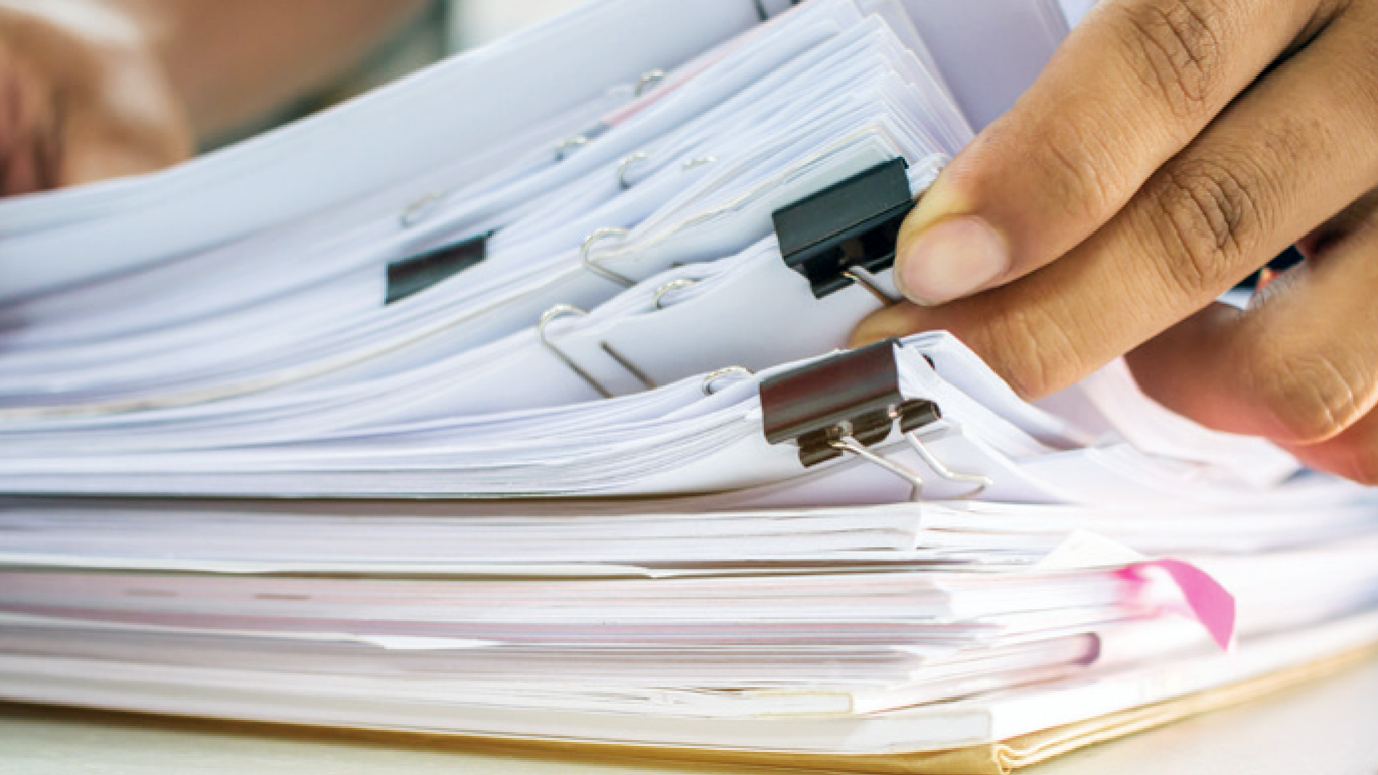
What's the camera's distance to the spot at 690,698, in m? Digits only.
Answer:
0.230
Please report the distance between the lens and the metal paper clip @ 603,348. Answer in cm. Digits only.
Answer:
24.8
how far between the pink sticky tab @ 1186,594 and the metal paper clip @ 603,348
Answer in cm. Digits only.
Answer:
10.0
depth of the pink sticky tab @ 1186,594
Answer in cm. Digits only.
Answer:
27.0
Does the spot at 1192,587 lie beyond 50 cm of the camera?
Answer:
No
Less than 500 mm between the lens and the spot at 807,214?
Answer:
Yes
